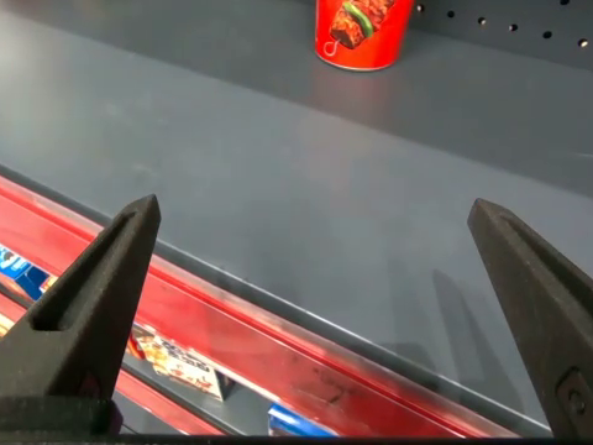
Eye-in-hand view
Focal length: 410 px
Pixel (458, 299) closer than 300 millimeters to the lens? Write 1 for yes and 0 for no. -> 1
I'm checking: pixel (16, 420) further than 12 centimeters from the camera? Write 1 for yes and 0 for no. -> 0
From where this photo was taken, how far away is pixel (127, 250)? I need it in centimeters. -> I'd say 9.7 centimeters.
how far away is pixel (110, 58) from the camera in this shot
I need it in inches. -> About 11.3 inches.
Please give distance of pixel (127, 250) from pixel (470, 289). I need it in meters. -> The distance is about 0.144 meters.
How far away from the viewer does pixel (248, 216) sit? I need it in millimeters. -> Roughly 199 millimeters.
